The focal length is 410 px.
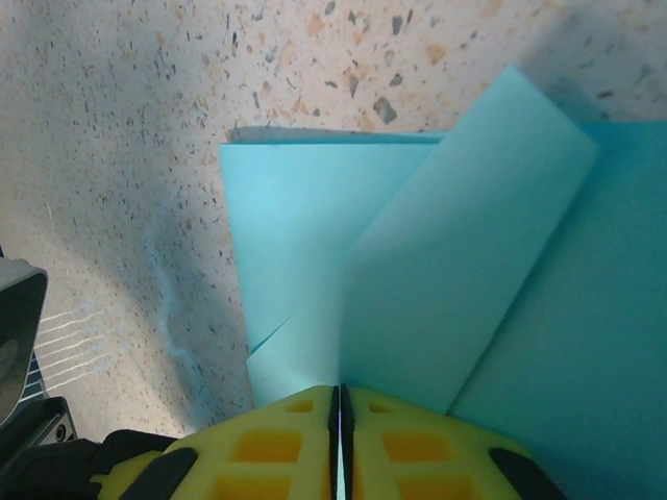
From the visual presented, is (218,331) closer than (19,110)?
Yes

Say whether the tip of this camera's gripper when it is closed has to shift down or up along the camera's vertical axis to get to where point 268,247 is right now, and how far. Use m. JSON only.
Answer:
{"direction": "up", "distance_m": 0.036}

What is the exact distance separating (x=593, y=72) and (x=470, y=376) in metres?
0.05

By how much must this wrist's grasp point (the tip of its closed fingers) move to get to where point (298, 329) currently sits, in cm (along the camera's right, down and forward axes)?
(-1.0, -1.6, 0.7)

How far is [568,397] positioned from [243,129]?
84mm

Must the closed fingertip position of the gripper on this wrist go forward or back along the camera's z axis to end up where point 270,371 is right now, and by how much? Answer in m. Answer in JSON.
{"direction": "forward", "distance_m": 0.022}

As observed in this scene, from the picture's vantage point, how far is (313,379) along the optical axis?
101mm

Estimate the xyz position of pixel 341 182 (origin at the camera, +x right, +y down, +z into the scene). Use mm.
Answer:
(1, -14, 78)

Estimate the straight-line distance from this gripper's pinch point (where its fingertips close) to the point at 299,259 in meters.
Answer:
0.04

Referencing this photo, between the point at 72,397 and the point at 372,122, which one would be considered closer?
the point at 372,122

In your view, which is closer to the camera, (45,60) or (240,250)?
(240,250)

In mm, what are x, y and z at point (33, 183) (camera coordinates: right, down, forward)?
(-211, -49, 283)

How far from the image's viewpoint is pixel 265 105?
0.291 feet

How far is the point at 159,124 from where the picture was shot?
0.12 meters

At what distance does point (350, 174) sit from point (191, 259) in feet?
0.26

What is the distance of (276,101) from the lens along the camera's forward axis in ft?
0.28

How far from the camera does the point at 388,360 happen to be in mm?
81

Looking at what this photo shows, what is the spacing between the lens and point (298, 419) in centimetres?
7.2

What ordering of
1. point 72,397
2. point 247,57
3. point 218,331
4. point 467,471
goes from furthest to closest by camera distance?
point 72,397 > point 218,331 > point 247,57 > point 467,471

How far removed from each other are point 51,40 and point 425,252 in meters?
0.20

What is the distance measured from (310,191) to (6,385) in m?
0.10

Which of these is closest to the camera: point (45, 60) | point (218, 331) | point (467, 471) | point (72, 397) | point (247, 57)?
point (467, 471)

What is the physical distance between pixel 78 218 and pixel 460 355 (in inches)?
8.86

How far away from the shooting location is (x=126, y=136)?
0.480 ft

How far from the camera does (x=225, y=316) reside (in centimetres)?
12.8

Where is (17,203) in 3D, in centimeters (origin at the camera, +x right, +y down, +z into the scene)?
(-27.8, -4.4, 35.3)

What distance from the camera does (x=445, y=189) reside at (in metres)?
0.06
